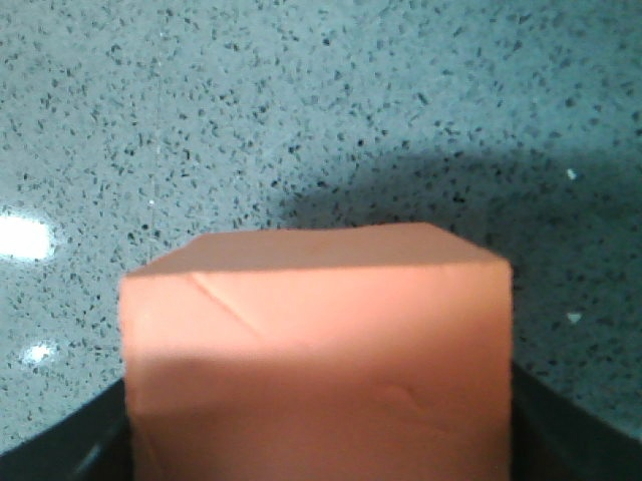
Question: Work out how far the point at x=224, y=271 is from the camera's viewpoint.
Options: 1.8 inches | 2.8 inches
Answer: 2.8 inches

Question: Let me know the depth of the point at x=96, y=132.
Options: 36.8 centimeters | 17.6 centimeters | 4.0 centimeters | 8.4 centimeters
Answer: 17.6 centimeters

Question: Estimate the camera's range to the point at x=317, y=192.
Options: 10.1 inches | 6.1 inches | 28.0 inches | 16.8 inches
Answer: 6.1 inches

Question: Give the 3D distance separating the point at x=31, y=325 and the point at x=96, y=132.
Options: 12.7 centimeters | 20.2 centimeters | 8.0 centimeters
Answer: 8.0 centimeters

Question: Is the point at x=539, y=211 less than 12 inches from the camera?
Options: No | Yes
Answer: Yes

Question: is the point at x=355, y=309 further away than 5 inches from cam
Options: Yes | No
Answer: No

